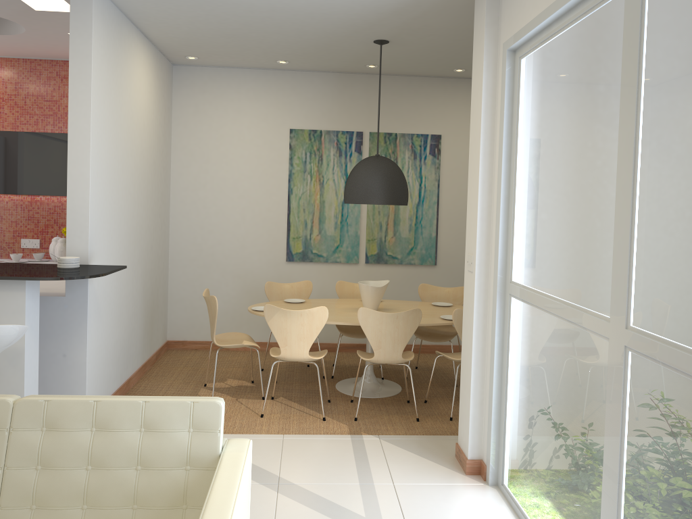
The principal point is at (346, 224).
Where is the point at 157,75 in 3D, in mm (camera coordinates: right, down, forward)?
(-1890, -1495, 6008)

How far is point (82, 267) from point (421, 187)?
3.93m

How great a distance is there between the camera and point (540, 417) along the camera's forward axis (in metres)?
3.08

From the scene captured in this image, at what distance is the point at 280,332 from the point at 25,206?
3732 millimetres

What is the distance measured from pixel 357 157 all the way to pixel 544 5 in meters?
3.91

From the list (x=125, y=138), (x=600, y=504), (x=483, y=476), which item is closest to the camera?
(x=600, y=504)

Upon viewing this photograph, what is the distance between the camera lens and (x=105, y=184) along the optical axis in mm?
4542

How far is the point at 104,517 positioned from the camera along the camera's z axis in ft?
7.16

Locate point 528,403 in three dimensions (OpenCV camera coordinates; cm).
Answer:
(99, 97, 324)

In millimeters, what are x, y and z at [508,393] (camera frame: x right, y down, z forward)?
(968, 1009, 3561)

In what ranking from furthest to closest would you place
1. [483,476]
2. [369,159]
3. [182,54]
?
[182,54] > [369,159] > [483,476]

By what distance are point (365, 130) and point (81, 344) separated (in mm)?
3834

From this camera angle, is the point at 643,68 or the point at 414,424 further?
the point at 414,424

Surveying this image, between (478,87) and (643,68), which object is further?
(478,87)

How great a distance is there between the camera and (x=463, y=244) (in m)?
6.94

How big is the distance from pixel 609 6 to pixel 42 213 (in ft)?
20.1

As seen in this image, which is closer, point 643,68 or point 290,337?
point 643,68

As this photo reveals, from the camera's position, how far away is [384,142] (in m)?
6.82

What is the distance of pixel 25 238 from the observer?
6623 millimetres

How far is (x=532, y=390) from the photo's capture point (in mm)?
3187

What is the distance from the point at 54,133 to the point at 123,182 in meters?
1.85

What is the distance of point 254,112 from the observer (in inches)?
265

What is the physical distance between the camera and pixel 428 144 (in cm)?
686
